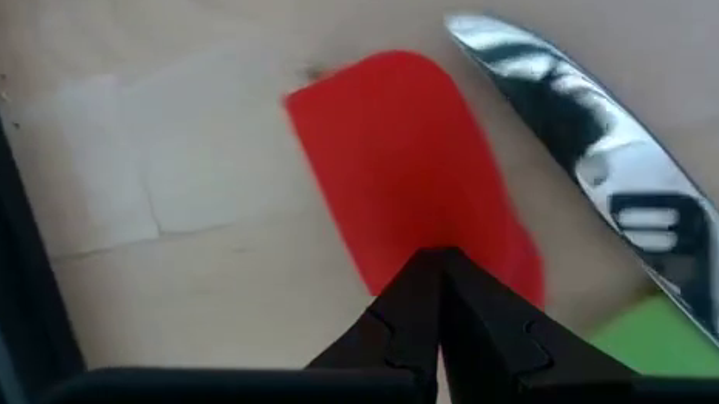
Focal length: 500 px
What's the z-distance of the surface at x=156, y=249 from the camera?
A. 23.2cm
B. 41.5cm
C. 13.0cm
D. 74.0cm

C. 13.0cm

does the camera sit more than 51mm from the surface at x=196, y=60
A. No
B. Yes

B. Yes

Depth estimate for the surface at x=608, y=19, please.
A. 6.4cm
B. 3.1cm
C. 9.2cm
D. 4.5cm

C. 9.2cm

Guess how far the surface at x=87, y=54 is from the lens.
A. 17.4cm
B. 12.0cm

B. 12.0cm

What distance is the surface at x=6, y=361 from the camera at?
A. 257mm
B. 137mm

B. 137mm

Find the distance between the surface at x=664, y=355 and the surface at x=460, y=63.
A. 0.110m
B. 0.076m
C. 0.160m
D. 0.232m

B. 0.076m

